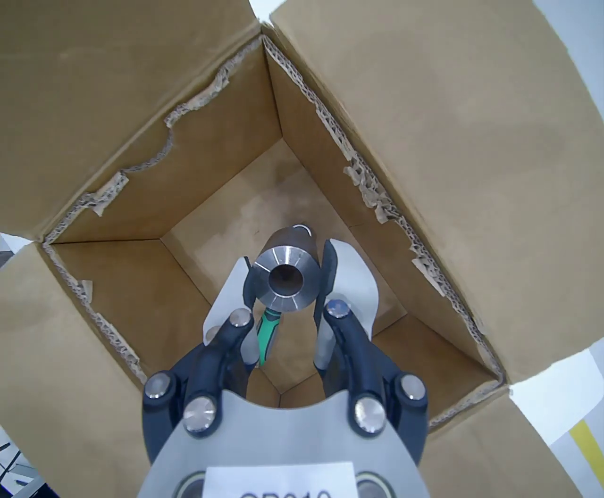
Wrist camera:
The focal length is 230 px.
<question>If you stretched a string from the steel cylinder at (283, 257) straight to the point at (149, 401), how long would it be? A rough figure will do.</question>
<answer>7 cm.</answer>
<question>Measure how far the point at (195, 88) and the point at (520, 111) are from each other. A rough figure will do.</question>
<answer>21 cm.</answer>
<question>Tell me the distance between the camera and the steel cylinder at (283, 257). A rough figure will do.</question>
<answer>11 cm.</answer>
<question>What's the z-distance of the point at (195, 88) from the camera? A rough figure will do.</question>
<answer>15 cm.</answer>
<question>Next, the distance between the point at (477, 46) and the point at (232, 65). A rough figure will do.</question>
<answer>16 cm.</answer>
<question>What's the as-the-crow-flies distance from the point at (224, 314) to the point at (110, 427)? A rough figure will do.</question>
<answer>19 cm.</answer>
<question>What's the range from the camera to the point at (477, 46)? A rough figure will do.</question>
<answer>13 cm.</answer>
